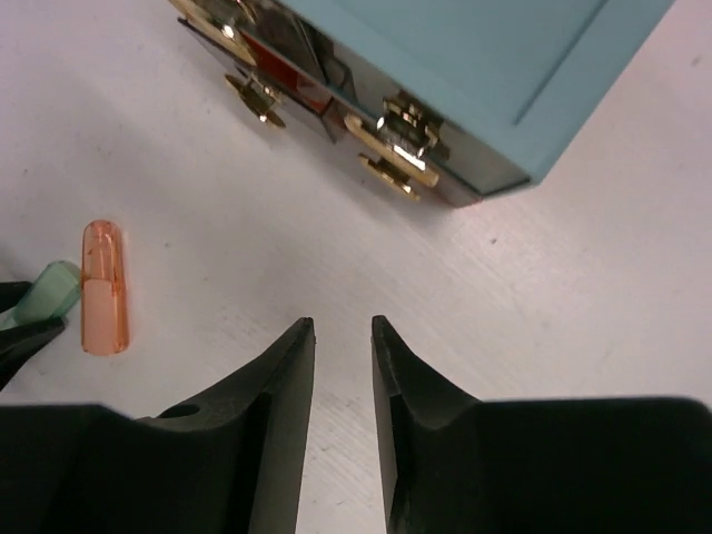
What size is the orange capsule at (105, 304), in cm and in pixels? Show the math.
Actual span ≈ 8.5 cm
Endpoints: (105, 220), (105, 355)
Span in pixels = 355 - 220 = 135 px
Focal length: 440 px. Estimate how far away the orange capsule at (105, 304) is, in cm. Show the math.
Distance = focal length * actual span / span in pixels = 440 * 8.5 / 135 = 27.7 cm
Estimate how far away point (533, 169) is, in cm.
11.9
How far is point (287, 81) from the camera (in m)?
0.20
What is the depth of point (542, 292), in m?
0.27
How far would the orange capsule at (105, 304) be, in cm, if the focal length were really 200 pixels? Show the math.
Distance = focal length * actual span / span in pixels = 200 * 8.5 / 135 = 12.6 cm
